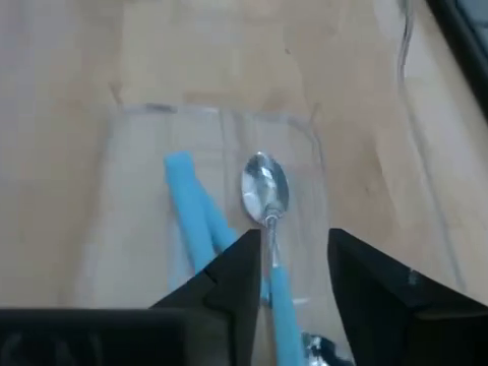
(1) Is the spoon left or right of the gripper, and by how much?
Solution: 0.010 metres to the left.
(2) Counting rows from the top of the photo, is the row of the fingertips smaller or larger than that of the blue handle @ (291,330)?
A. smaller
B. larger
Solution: A.
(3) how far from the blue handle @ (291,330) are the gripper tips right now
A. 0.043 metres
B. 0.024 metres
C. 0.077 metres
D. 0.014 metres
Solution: C.
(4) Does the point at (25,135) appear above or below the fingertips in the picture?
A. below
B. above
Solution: B.
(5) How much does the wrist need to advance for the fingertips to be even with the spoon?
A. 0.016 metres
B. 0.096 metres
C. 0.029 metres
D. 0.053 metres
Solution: B.
